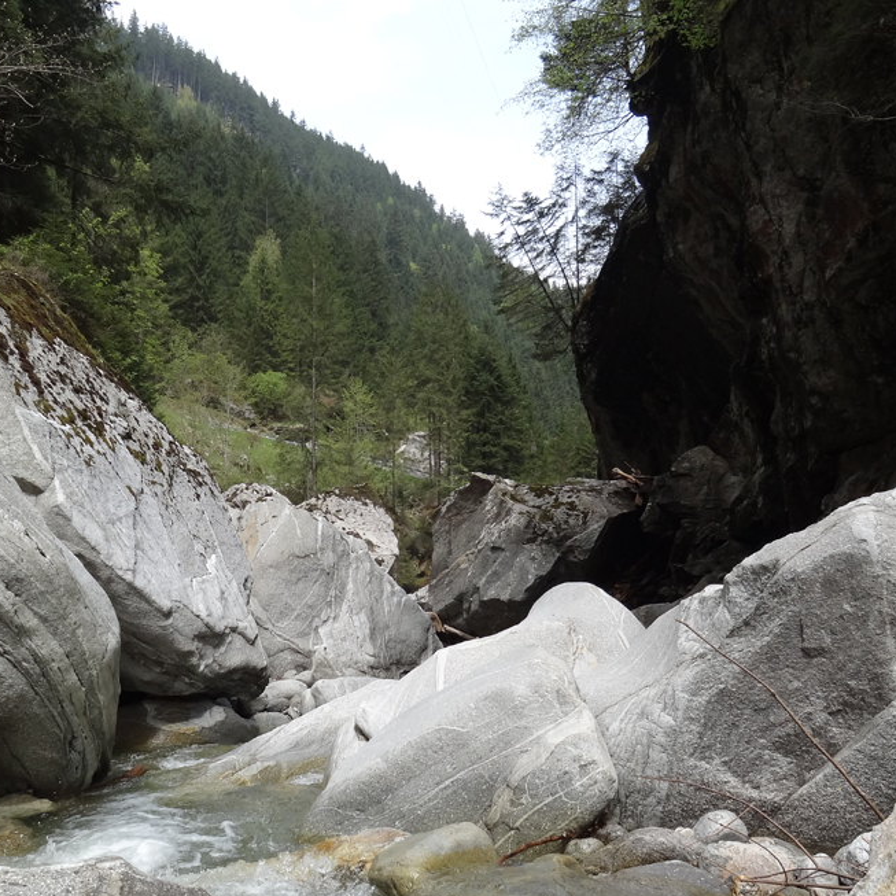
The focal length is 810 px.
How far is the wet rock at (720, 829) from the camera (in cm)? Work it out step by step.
Edge pixels: (692, 830), (746, 826)
Real size ≈ 37.0 cm
Apparent size = √((746 − 692)² + (830 − 826)²) = 54 px
Distance from the camera = focal length × real size ÷ apparent size = 810 × 37.0 ÷ 54 = 555.0 cm
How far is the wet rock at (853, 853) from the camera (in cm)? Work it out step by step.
Edge pixels: (857, 836), (857, 880)
Real size ≈ 25.7 cm
Apparent size = 880 − 836 = 44 px
Distance from the camera = focal length × real size ÷ apparent size = 810 × 25.7 ÷ 44 = 473.1 cm
